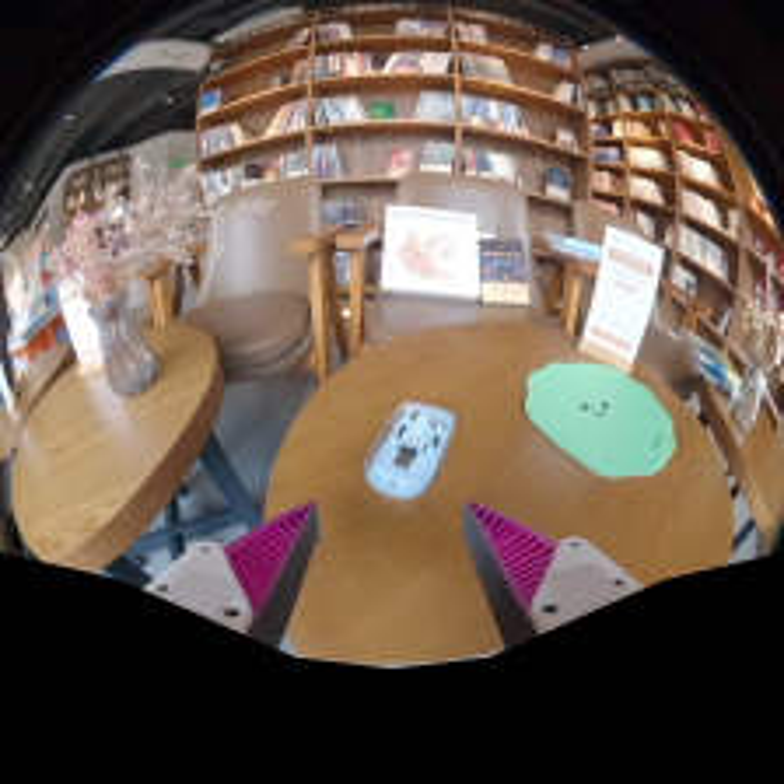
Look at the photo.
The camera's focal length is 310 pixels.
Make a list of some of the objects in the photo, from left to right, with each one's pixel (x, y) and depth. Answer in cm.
brown leather chair: [264, 295]; 91.0 cm
book: [400, 162]; 158.0 cm
framed picture: [432, 253]; 85.9 cm
book: [435, 155]; 137.1 cm
brown leather chair: [498, 208]; 85.3 cm
book: [502, 260]; 84.6 cm
book: [554, 176]; 142.0 cm
green mouse pad: [600, 414]; 31.5 cm
white sign stand: [631, 267]; 32.3 cm

